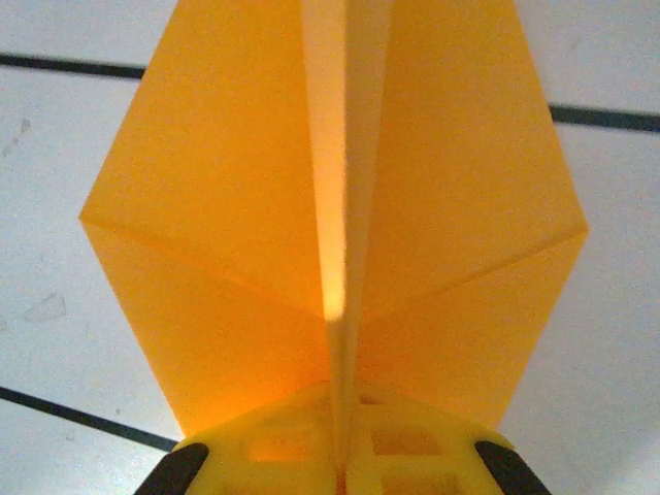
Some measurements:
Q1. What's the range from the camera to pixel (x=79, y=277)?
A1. 117 mm

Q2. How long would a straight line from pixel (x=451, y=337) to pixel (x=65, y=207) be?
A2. 112 mm

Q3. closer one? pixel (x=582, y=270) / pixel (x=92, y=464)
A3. Pixel (x=582, y=270)

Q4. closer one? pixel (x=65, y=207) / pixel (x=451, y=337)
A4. Pixel (x=451, y=337)

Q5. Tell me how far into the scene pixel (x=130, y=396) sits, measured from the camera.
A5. 115 mm

